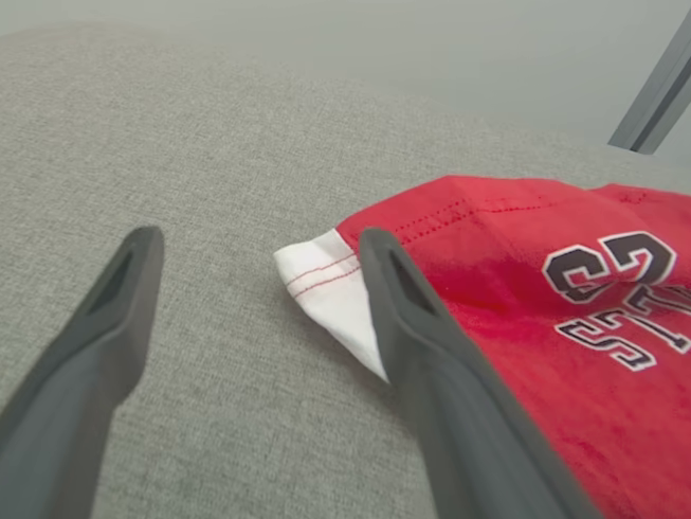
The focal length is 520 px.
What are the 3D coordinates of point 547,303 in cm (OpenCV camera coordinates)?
(6.3, 1.4, 17.7)

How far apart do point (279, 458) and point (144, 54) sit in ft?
1.02

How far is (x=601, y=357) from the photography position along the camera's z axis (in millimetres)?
170

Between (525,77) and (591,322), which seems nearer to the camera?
(591,322)

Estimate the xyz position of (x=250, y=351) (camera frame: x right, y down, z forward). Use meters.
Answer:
(-0.034, 0.033, 0.189)

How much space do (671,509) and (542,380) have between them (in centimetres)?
4.2

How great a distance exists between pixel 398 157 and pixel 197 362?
0.18m

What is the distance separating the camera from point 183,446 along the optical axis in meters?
0.16

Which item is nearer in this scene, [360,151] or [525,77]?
[360,151]

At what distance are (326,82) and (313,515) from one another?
0.30m

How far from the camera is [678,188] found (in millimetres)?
357

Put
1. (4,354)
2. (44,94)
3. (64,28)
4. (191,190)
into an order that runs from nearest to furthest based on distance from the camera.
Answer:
(4,354) → (191,190) → (44,94) → (64,28)

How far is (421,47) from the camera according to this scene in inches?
26.12

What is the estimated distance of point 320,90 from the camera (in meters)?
0.36

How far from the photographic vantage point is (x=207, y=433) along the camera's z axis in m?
0.17

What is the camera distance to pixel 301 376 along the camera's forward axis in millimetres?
187

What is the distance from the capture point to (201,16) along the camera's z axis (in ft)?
2.27

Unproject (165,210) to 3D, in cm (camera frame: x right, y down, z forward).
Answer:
(-8.2, -2.2, 23.1)

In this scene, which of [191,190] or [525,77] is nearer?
[191,190]

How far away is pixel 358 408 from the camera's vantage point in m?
0.18

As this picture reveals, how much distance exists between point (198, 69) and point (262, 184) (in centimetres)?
14.8

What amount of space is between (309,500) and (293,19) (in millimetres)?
645

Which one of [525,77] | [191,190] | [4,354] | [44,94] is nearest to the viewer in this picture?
[4,354]
